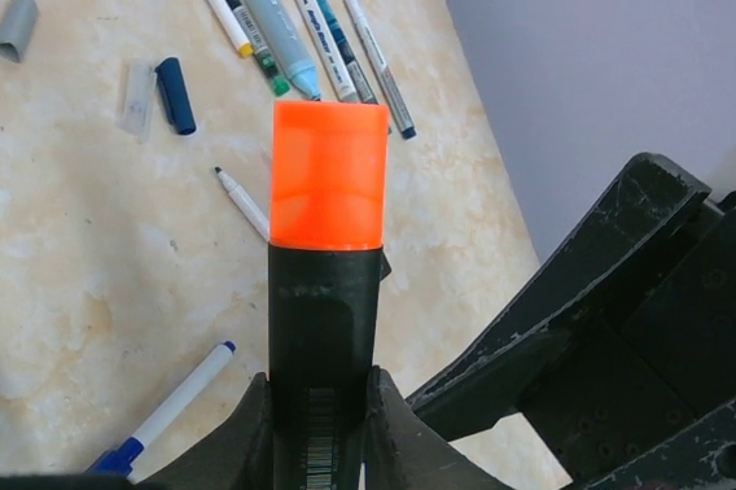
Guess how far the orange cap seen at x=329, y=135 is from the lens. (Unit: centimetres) 12.2 cm
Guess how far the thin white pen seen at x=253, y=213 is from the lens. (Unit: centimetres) 32.9 cm
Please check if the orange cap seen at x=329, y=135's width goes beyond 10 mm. yes
